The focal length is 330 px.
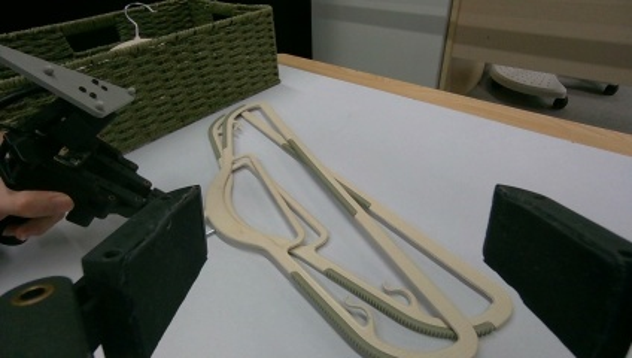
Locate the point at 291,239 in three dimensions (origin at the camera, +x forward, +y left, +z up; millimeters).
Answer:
(285, 21, -53)

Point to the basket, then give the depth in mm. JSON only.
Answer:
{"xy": [185, 60], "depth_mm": 428}

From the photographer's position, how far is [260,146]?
1.333ft

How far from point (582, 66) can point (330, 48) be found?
106.4cm

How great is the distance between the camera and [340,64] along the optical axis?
67.06 inches

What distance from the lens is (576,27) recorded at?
1109 mm

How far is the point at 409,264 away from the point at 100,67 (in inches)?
15.22

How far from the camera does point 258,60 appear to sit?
1.673ft

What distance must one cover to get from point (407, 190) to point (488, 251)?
0.24 metres

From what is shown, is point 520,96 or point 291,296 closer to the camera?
point 291,296

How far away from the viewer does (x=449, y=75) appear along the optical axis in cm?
149.0

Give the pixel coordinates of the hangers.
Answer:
(221,217)

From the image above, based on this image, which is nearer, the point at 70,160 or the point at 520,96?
the point at 70,160

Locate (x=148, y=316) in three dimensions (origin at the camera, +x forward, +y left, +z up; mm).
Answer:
(66, 34, -28)

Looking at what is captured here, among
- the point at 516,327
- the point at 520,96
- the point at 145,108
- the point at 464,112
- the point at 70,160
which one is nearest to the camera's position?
the point at 516,327

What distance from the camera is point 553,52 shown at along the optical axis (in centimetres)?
118.7

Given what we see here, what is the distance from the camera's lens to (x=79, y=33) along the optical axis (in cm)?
53.5

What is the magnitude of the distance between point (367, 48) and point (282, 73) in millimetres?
1122

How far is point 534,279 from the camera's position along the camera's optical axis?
7.8cm
